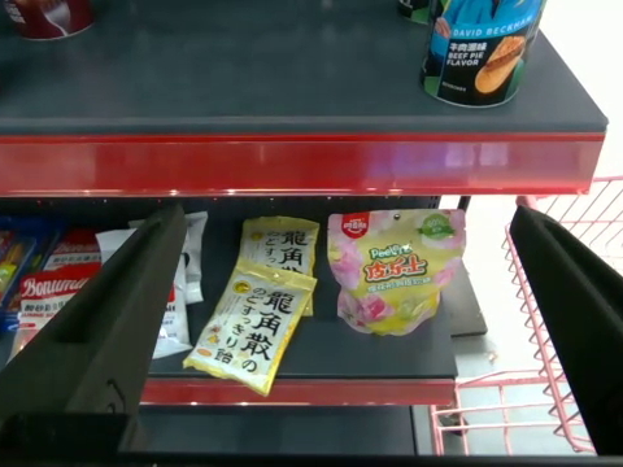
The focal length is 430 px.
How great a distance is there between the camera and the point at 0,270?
68.9 centimetres

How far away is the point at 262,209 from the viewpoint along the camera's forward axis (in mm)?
808

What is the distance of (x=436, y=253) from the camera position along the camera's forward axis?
556 millimetres

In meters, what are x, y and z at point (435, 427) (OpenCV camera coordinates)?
(0.293, 0.460, 1.007)

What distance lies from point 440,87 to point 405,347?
18.67 inches

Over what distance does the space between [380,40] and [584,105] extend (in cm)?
16.1

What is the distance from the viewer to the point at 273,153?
0.887 ft

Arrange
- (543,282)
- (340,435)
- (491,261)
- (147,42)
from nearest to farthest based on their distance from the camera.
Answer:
(543,282), (147,42), (340,435), (491,261)

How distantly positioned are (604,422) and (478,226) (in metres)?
1.463

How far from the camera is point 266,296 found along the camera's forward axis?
0.678 metres

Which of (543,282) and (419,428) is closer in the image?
(543,282)

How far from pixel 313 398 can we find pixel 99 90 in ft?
1.660

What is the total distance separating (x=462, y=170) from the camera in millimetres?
279

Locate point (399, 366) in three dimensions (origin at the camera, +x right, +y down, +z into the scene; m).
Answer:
(0.132, 0.201, 0.642)

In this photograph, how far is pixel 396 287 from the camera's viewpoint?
23.22 inches

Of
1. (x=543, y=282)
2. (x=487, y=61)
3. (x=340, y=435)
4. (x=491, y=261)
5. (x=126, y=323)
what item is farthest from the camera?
(x=491, y=261)

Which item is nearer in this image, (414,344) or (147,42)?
(147,42)

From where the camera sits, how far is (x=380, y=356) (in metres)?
0.652

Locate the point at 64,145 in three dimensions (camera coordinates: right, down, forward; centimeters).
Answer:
(-15.6, -5.5, 27.0)

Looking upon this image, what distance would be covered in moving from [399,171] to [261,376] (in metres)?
0.411

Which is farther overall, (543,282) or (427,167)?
(427,167)

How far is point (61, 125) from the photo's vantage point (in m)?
0.271

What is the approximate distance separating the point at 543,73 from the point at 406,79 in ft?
0.331
